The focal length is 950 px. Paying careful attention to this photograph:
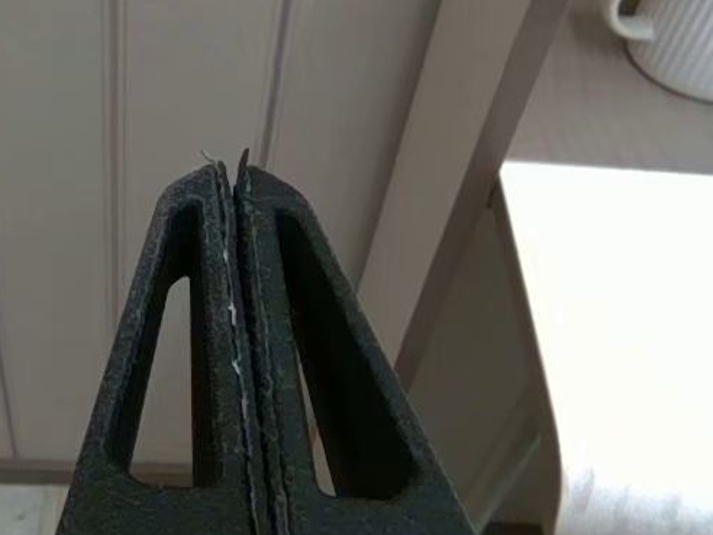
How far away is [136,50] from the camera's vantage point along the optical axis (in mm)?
672

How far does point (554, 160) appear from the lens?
56.4 cm

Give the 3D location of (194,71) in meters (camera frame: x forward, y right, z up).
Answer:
(0.695, -0.122, 0.146)

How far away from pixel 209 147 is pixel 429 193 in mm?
209

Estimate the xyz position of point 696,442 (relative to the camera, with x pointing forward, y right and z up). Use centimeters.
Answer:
(45.6, 14.2, -7.6)

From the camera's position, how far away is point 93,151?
739mm

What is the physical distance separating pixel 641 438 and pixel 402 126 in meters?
0.36

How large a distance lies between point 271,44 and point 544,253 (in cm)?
27.8

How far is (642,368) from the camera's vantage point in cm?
47.5

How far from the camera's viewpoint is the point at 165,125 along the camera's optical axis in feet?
2.39

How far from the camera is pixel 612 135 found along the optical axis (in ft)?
1.92

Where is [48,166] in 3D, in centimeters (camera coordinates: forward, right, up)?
(74.3, -25.3, 8.3)

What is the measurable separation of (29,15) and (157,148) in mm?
155

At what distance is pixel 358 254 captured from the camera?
858mm

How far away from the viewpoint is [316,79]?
713 millimetres

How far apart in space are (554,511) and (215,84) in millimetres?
406

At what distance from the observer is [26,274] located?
83.3 cm
